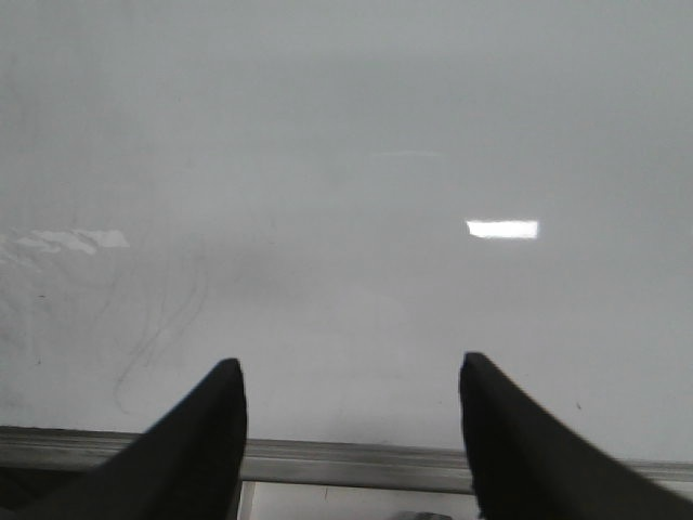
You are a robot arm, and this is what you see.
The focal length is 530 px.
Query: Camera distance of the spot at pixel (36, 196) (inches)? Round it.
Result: 10in
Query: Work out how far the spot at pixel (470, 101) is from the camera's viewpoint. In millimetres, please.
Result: 229mm
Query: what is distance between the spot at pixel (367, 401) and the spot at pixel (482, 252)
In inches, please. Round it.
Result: 4in
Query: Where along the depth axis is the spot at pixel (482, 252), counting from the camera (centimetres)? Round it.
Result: 24cm
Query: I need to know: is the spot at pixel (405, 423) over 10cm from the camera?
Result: yes
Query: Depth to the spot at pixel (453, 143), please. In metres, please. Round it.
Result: 0.23m
